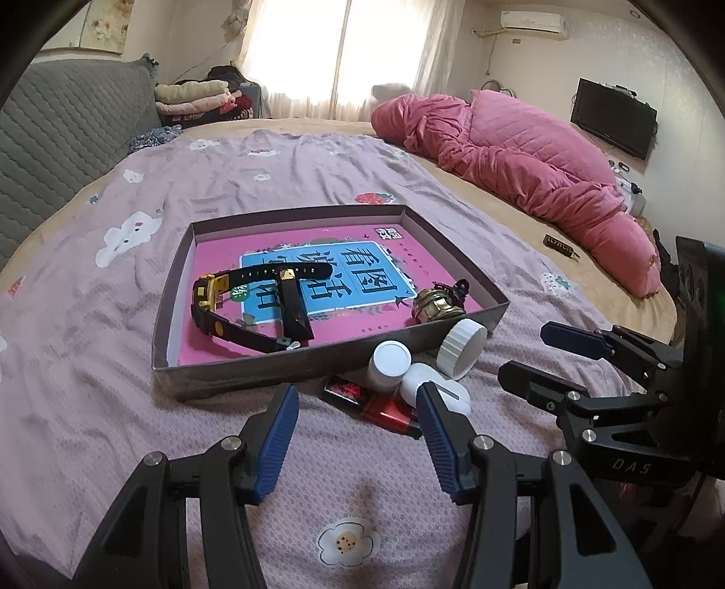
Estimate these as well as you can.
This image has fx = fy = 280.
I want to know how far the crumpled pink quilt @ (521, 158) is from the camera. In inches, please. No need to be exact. 25 in.
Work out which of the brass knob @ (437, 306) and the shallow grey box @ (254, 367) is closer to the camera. The shallow grey box.
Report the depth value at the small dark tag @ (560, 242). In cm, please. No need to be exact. 49 cm.
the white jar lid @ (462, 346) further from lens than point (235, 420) Yep.
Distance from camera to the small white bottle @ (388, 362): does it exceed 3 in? Yep.
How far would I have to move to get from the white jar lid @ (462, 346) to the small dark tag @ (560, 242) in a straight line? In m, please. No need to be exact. 0.51 m.
